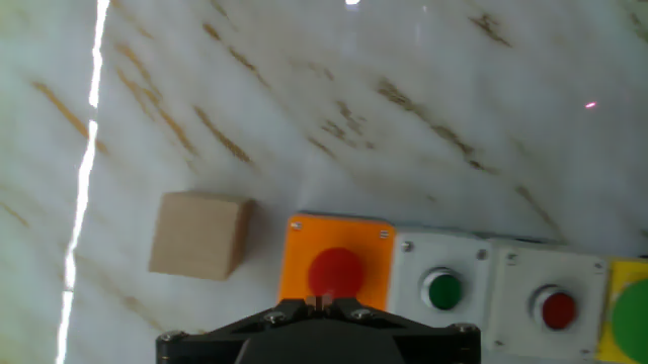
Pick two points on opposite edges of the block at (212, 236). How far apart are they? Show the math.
True size ≈ 7.1 cm
Edge pixels: (156, 228), (245, 242)
Apparent size = √((245 − 156)² + (242 − 228)²) = 90 px
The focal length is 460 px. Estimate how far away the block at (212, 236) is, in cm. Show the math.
Depth = focal length × true size / apparent size = 460 × 7.1 / 90 = 36.3 cm
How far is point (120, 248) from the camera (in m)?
0.40
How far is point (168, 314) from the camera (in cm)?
39.9
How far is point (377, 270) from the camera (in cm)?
33.0
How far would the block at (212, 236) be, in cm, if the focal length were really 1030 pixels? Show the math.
Depth = focal length × true size / apparent size = 1030 × 7.1 / 90 = 81.3 cm
